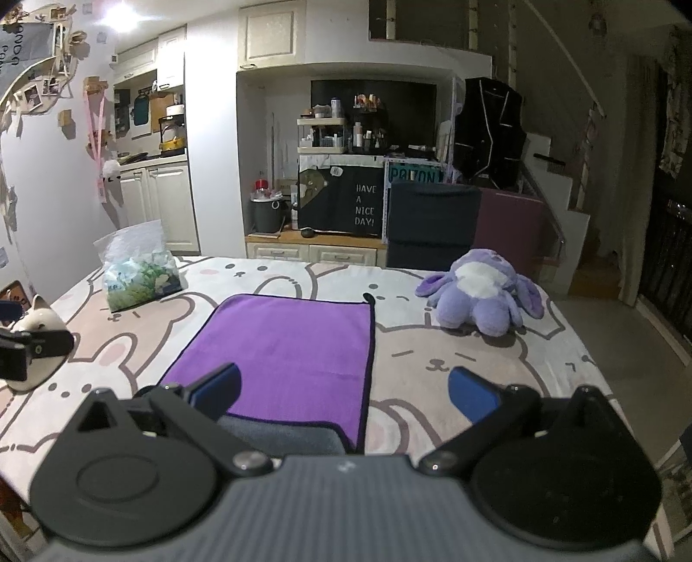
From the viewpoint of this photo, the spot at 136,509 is four centimetres away.
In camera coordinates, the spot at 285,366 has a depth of forty-four centimetres.
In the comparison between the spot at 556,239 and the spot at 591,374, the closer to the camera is the spot at 591,374.
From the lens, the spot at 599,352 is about one hundred forty-eight centimetres away.
